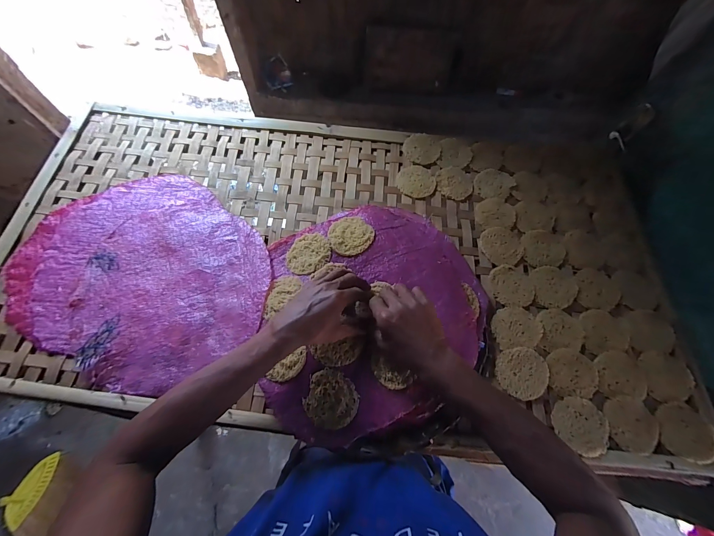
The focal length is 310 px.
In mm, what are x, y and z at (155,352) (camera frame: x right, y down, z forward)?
(-313, 131, 478)

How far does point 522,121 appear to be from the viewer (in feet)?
2.90

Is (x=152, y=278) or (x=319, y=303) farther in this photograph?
(x=152, y=278)

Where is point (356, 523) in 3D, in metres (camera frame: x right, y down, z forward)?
(0.000, 0.253, 0.305)

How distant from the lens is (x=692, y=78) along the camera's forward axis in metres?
0.53

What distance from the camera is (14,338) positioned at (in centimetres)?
47.3

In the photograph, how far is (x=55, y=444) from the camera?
1.17 meters

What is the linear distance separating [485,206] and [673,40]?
0.62 meters

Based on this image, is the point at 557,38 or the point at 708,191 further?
the point at 557,38

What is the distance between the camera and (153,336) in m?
0.49

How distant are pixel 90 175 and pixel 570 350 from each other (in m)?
0.95

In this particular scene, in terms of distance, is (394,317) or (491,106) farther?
(491,106)

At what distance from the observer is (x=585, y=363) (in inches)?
19.37

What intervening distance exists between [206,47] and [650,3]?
211.6cm

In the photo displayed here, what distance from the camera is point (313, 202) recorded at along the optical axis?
618 mm

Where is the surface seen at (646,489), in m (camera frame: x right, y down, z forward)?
(0.697, 0.534, 0.740)

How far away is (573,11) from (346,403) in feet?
3.27

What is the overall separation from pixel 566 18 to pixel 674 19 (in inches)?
8.80

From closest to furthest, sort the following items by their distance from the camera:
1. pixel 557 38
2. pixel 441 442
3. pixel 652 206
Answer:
1. pixel 441 442
2. pixel 652 206
3. pixel 557 38

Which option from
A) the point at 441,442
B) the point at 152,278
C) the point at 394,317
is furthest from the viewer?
the point at 152,278

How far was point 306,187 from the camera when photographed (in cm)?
63.0

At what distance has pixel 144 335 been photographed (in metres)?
0.49

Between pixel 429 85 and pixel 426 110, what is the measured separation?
2.67 inches
